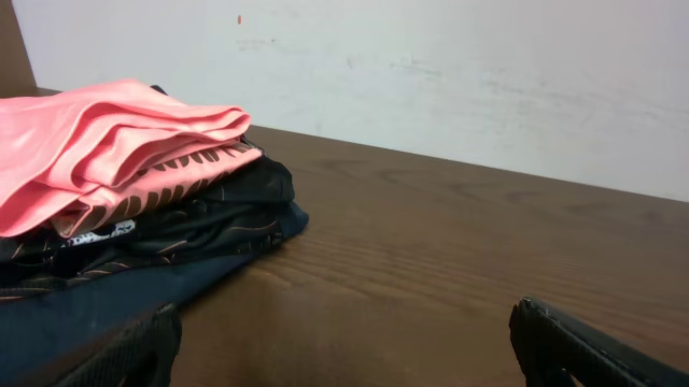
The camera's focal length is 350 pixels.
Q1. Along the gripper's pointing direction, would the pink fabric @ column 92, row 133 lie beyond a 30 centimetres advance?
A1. No.

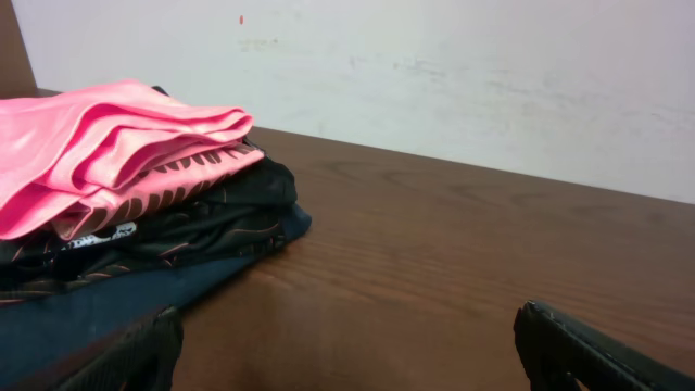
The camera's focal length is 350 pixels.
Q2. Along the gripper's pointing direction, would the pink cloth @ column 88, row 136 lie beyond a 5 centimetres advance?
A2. Yes.

